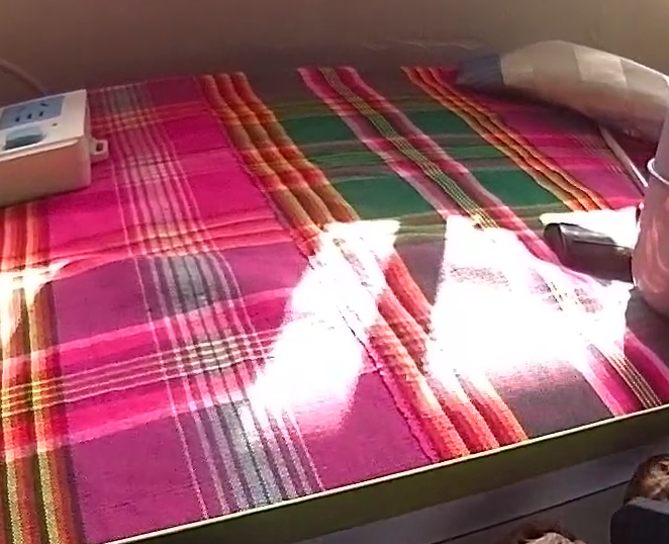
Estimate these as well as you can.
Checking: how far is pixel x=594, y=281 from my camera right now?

Approximately 9.6 in.

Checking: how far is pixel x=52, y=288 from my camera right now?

Approximately 8.3 in.

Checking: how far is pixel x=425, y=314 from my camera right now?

Approximately 8.5 in.

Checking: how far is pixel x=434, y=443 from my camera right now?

Approximately 6.7 in.

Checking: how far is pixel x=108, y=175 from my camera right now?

Approximately 11.3 in.

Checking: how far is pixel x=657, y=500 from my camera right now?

Approximately 4.9 in.

